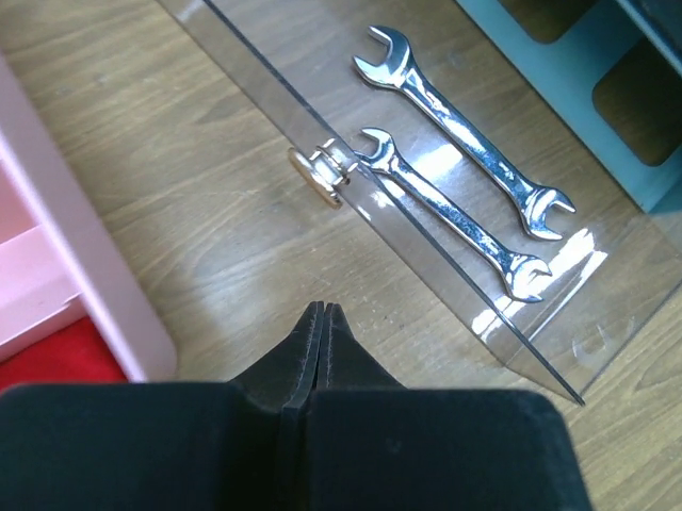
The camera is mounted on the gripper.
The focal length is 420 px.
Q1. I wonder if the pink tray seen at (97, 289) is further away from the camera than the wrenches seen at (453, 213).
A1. nope

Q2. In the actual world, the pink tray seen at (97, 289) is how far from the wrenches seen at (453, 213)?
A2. roughly 0.195 metres

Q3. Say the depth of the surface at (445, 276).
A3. roughly 0.259 metres

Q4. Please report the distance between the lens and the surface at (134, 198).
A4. roughly 0.236 metres

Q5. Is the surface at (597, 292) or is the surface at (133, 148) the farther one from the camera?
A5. the surface at (597, 292)

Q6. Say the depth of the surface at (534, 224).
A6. roughly 0.267 metres

